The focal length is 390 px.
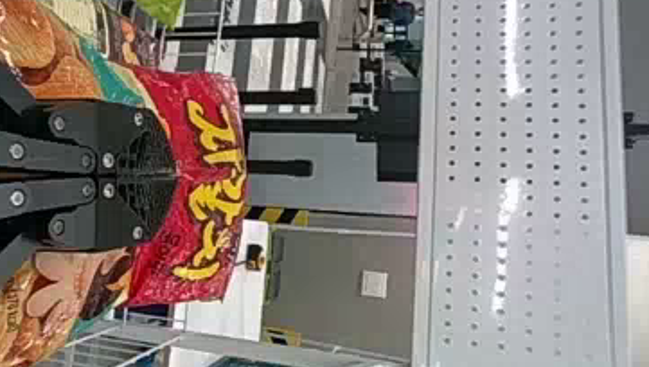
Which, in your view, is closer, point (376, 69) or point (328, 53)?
point (328, 53)

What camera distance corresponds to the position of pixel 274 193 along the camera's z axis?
214.0 centimetres

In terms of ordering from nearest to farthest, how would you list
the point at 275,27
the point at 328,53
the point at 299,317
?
1. the point at 275,27
2. the point at 299,317
3. the point at 328,53

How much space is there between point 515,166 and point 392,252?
165.3 cm

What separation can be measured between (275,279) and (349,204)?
0.55m

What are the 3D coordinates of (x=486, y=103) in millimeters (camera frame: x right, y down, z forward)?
(168, -84, 411)

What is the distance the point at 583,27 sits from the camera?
1.344ft

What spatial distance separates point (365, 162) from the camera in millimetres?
2068

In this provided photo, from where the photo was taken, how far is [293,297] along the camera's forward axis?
2060 millimetres

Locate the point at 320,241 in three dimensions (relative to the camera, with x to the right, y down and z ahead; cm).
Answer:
(-2.2, 30.9, 208.6)

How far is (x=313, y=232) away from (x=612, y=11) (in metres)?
1.78

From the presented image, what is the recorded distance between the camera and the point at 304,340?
1.92m

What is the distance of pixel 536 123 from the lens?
40.3 centimetres

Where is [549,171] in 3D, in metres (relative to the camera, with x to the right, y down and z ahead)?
(0.223, -0.012, 0.395)

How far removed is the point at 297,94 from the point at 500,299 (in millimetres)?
1444

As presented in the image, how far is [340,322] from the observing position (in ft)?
6.54

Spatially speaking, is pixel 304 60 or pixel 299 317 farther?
pixel 304 60

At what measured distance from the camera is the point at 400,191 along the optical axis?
2.03 m

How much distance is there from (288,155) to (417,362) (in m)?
1.80

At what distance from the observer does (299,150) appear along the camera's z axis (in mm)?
2129

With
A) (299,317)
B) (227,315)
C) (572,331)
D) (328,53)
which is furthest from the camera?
(328,53)

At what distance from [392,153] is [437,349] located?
104.7cm

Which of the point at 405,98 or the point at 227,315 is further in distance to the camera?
the point at 405,98
